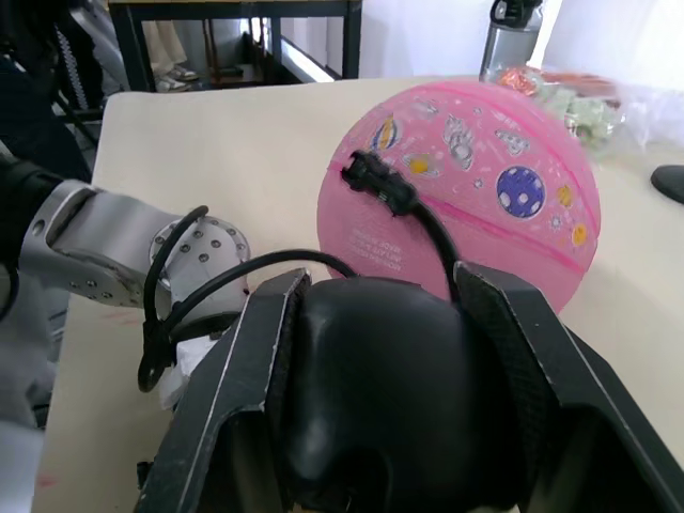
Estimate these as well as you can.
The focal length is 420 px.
Q1. So how far away from us is the hose fitting at 375,182 in this picture, in m? A rough figure will do. Leave out the unit.
A1. 0.19

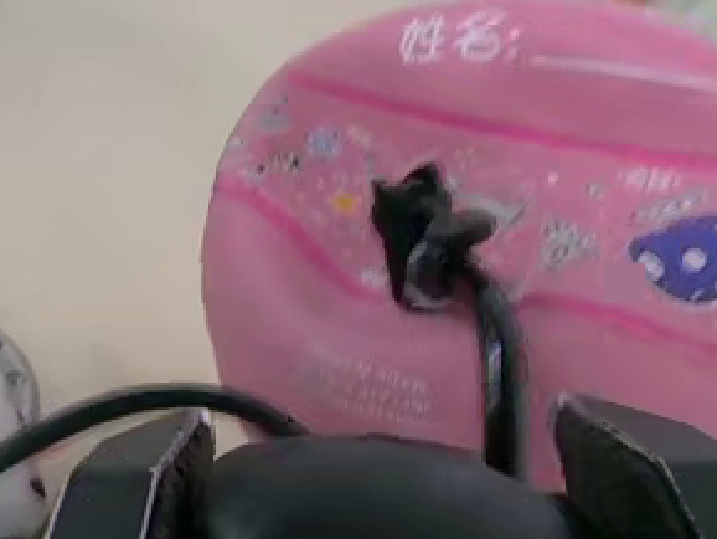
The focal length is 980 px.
Q2. So how far away from us is the spot at 254,172 in this picture, in m? A rough figure will do. Leave out the unit.
A2. 0.28

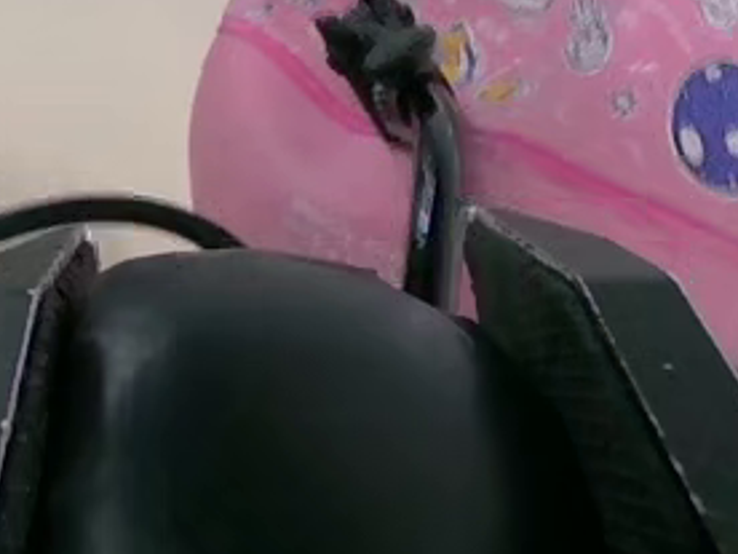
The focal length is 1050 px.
Q3. So how far away from us is the black T-handle at 258,549 in this picture, in m? A rough figure will do. Leave out the unit.
A3. 0.06

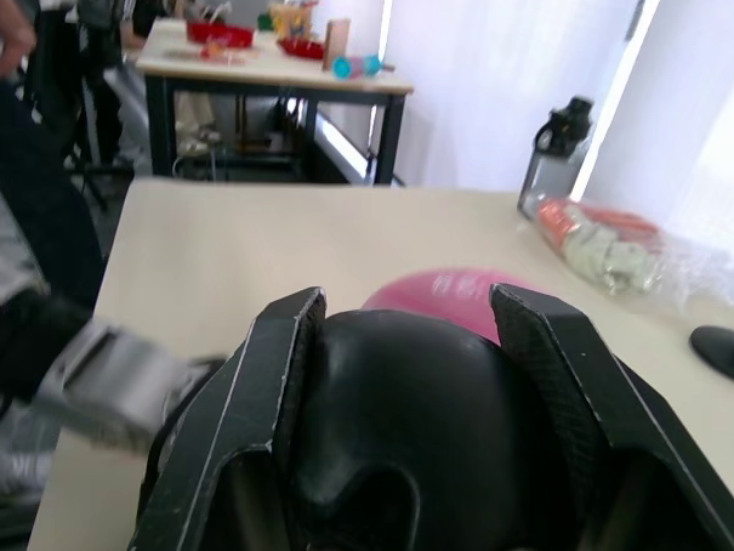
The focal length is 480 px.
Q4. So how far away from us is the spot at 421,322 in this picture, in m? A rough figure will do. Leave out the unit.
A4. 0.08

